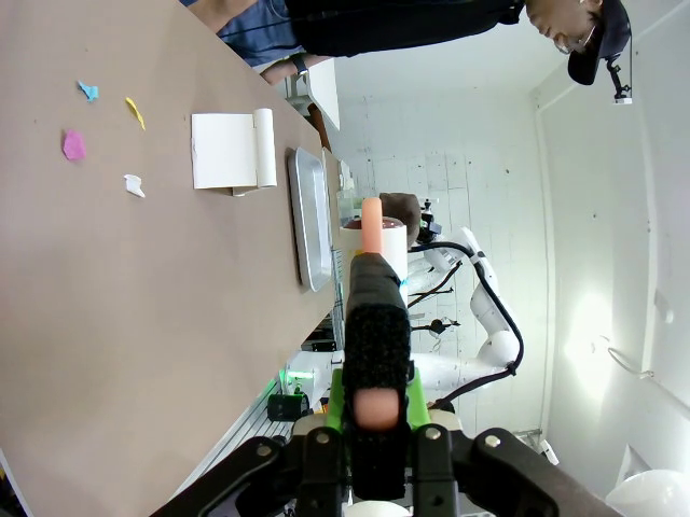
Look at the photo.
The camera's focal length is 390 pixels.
Input: Say which is nearer to the lens: pixel x=299, y=383 or the scraps at pixel x=73, y=144. Reply in plain English.
Output: The nearer one is the scraps at pixel x=73, y=144.
Input: What's the distance from my viewpoint to the table at pixel x=108, y=269? Reply in plain English.
Output: Close to 12.2 in.
Input: Estimate the distance between the camera and pixel x=15, y=176. Reply in plain English.
Output: 8.1 in or so.
Input: Would you say pixel x=552, y=399 lies more than 75 in from where the camera is?
Output: yes
Input: What's the 3D distance pixel x=541, y=480 to pixel x=307, y=376? Reply in plain English.
Output: About 43.8 in.
Input: Report the point-to-point distance between the table at pixel x=108, y=269 and the scraps at pixel x=73, y=144. Reply in plain English.
Output: approx 4.6 in
Input: I'm wondering how far pixel x=184, y=208 is from pixel x=299, y=383. Reply in plain English.
Output: Around 32.0 in, point to point.
